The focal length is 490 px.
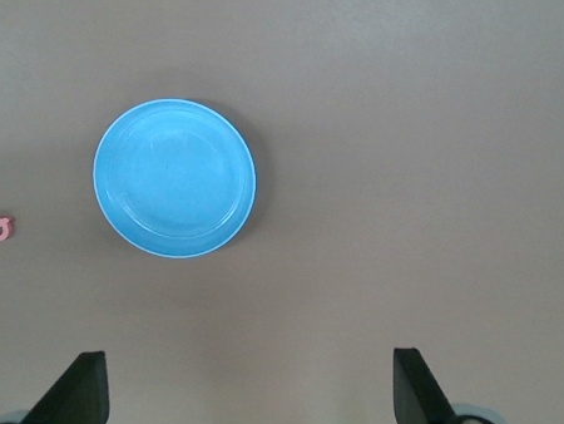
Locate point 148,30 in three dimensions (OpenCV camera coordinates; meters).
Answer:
(-0.158, -0.215, 0.561)

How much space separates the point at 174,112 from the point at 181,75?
45 mm

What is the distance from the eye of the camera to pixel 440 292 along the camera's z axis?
2.110ft

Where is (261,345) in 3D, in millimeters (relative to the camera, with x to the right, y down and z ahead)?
(-28, 181, 674)

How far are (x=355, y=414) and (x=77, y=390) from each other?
0.638 metres

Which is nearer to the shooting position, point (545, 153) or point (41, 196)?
point (545, 153)

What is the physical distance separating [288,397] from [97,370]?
59.3cm

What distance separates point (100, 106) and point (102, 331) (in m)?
0.309

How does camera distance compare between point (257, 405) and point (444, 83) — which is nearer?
point (444, 83)

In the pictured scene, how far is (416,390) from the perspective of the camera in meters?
0.125

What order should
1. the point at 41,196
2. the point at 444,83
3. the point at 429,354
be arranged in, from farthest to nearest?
1. the point at 429,354
2. the point at 41,196
3. the point at 444,83

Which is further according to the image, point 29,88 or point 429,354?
point 429,354

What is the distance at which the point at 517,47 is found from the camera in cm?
55.1

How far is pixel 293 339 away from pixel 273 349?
32 mm

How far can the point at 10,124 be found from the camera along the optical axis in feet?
1.963

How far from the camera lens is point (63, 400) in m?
0.123

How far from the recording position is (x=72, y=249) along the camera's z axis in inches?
25.34

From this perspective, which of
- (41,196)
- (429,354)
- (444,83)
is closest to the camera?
(444,83)

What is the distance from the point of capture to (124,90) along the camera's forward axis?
582mm

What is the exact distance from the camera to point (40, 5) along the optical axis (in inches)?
21.90

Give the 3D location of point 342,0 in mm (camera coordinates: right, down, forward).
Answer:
(70, -243, 544)

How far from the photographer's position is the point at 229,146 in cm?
58.7

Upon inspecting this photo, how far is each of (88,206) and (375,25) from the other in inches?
16.61
